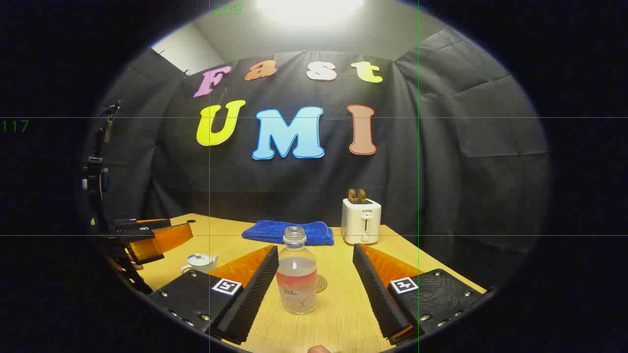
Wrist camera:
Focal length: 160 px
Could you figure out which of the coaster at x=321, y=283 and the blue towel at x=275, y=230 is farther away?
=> the blue towel
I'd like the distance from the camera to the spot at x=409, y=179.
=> approximately 66.0cm
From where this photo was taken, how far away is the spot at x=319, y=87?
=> approximately 72.7cm
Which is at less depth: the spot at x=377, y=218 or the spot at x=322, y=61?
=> the spot at x=377, y=218
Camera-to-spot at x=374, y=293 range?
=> approximately 7.2cm
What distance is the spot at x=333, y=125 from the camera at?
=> approximately 70.4cm
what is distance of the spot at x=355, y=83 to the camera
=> approximately 72.8cm
